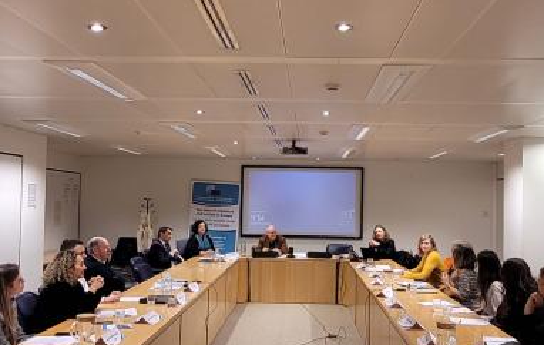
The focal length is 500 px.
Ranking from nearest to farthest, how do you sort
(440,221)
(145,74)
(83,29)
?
(83,29)
(145,74)
(440,221)

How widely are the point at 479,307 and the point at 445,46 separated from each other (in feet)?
8.99

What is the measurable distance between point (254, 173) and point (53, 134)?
4.41 metres

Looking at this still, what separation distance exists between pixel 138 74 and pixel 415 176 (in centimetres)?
769

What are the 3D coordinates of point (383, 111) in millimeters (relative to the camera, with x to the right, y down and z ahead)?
(1113, -598, 4972)

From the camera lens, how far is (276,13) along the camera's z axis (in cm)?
251

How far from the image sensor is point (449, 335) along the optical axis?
2638mm

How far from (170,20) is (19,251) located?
5.01m

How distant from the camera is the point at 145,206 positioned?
1061 cm

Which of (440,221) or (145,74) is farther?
(440,221)

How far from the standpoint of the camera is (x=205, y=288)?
499cm

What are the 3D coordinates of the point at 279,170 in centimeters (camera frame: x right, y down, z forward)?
(17, -4, 1049)

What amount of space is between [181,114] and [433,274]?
340 centimetres

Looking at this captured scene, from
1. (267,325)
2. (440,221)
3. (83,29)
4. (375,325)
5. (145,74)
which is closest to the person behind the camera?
(83,29)

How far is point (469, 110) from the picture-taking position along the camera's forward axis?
15.9 ft

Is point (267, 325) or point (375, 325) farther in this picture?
point (267, 325)

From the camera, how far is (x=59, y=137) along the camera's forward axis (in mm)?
7442

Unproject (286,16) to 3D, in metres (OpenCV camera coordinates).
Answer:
(0.08, -0.78, 2.54)

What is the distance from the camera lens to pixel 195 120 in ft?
18.7

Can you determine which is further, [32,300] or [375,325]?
[375,325]

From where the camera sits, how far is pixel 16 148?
6542 mm

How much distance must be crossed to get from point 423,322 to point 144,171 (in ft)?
27.0

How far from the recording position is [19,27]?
2.79 m
